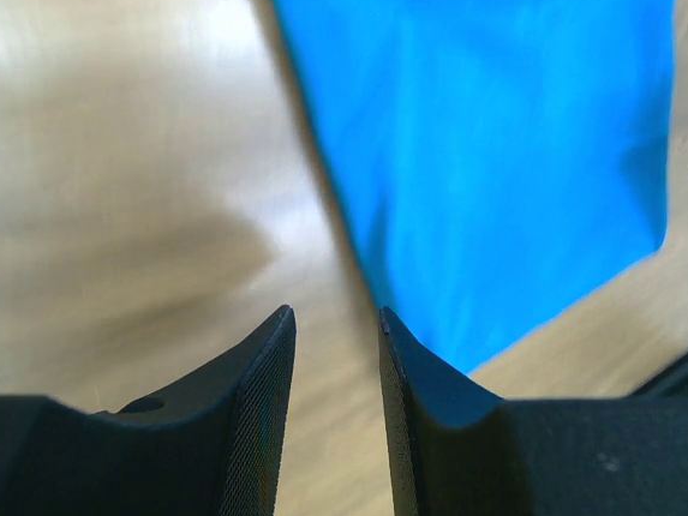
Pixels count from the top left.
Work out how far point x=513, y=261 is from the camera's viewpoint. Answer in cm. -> 23.1 cm
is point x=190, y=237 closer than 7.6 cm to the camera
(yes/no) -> no
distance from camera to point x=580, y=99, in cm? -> 22.6 cm
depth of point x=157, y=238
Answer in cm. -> 15.9 cm
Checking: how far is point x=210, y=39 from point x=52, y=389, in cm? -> 12.5 cm
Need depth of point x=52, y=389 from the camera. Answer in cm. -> 15.5 cm
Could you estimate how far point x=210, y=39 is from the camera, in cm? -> 15.0 cm
